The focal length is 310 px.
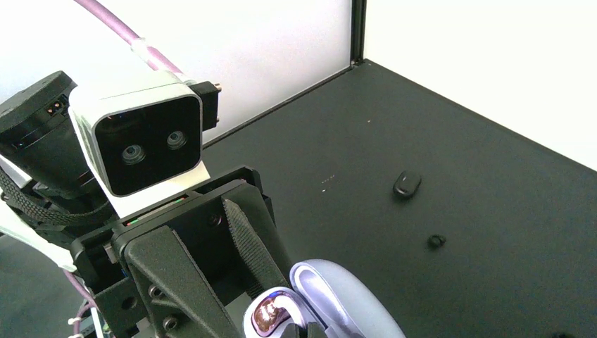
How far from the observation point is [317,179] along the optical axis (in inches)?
24.18

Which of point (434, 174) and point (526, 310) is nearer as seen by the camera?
point (526, 310)

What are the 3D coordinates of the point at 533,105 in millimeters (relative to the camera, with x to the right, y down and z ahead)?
(472, -127, 597)

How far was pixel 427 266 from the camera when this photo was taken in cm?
47.7

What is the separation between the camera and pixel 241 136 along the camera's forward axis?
0.726 meters

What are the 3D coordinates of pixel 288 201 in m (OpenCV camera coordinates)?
(-0.013, 0.061, 0.587)

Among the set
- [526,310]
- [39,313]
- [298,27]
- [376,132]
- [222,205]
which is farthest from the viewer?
[298,27]

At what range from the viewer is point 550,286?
439 mm

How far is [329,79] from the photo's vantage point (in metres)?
0.852

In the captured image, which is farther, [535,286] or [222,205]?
[535,286]

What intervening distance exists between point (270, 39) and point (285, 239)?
47.1 cm

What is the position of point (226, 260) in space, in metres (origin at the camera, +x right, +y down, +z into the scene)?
(-0.038, 0.050, 0.169)

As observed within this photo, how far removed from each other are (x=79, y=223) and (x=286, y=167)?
449 millimetres

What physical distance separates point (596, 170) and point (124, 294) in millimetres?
767

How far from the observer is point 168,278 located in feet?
0.404

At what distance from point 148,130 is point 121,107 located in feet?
0.047

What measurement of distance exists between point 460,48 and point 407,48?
0.142 metres

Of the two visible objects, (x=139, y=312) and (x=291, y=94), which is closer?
(x=139, y=312)

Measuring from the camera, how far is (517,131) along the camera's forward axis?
64.5 centimetres

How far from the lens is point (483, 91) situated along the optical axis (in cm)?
66.6

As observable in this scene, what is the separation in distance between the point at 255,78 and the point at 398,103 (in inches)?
14.03

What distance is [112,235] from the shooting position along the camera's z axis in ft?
0.463

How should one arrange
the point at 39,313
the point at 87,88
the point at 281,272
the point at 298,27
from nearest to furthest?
the point at 87,88 → the point at 281,272 → the point at 39,313 → the point at 298,27
